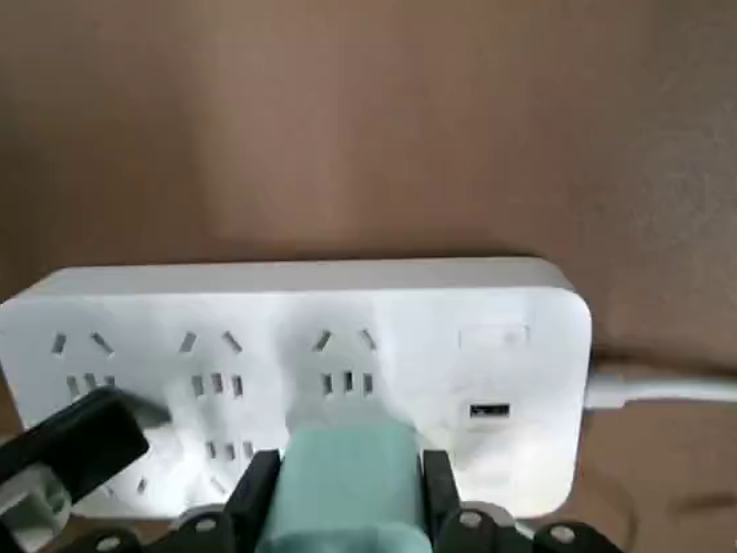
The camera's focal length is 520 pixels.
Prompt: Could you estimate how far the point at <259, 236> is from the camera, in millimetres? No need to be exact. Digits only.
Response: 172

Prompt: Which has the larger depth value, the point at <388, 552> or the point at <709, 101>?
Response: point at <709, 101>

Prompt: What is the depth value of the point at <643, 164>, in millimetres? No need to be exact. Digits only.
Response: 159

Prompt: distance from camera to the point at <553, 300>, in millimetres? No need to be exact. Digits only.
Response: 145

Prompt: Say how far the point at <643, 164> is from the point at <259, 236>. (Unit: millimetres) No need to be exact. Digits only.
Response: 125

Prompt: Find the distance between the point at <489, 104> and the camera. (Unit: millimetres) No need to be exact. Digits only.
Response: 155

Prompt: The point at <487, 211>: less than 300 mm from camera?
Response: yes

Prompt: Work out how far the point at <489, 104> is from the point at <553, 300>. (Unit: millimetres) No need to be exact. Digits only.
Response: 62

